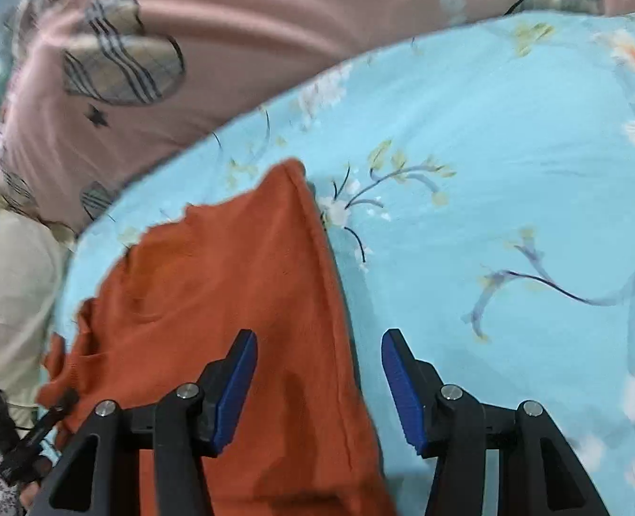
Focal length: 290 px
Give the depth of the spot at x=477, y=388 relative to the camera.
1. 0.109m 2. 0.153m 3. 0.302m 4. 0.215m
1. 0.109m
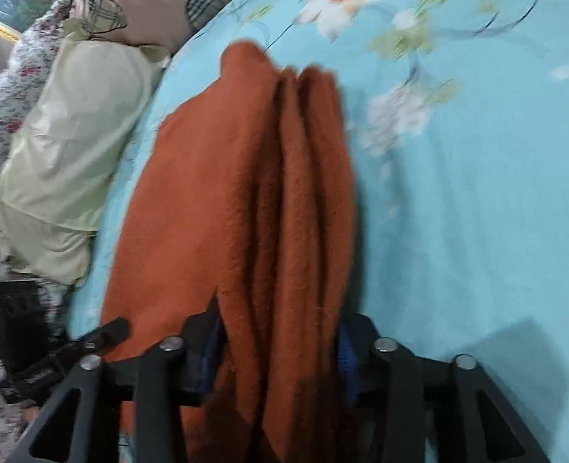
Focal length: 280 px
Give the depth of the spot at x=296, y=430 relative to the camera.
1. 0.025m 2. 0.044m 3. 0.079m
3. 0.079m
